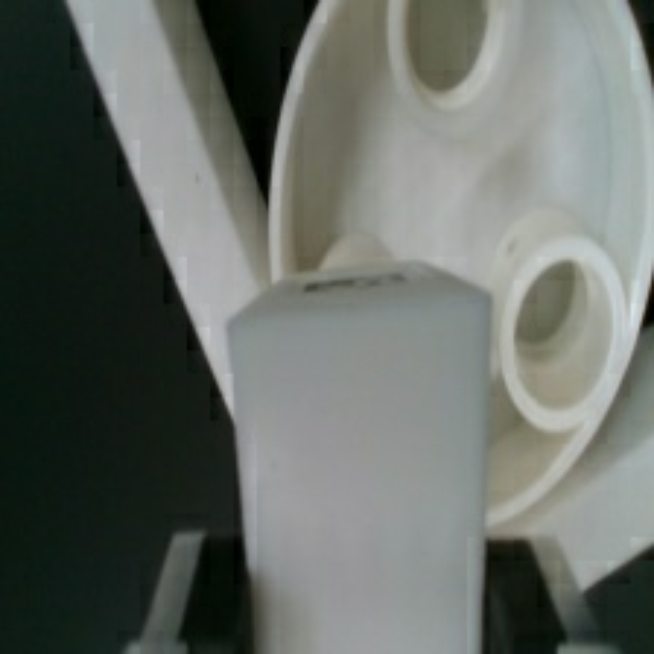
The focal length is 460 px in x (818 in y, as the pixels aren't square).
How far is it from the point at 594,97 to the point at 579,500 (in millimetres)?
66

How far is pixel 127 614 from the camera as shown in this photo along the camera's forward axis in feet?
0.652

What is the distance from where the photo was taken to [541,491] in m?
0.138

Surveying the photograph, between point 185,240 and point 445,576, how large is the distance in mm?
89

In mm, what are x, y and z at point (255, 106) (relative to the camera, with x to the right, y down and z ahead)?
(-25, -39, 149)

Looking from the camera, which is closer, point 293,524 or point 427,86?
point 293,524

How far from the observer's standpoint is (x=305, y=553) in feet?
0.243

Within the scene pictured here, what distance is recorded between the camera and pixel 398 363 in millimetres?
69

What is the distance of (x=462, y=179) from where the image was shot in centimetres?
14.2

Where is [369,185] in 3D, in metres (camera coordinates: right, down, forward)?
(0.012, -0.024, 0.144)

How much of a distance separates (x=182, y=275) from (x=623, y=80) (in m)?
0.119

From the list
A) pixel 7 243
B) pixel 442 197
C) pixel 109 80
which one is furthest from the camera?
pixel 7 243

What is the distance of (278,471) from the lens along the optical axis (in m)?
0.072

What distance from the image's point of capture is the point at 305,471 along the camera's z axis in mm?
72

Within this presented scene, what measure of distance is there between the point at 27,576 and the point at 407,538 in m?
0.195

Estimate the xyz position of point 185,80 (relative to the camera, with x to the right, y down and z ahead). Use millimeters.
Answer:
(-40, -37, 125)

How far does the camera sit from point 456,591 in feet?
0.246

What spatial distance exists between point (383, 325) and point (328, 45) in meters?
0.072

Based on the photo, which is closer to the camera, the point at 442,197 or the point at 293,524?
the point at 293,524

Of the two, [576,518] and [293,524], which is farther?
[576,518]

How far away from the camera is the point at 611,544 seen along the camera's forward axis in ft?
0.459

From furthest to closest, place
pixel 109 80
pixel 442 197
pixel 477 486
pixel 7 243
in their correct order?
1. pixel 7 243
2. pixel 442 197
3. pixel 109 80
4. pixel 477 486

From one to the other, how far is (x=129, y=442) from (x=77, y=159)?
2.45 inches
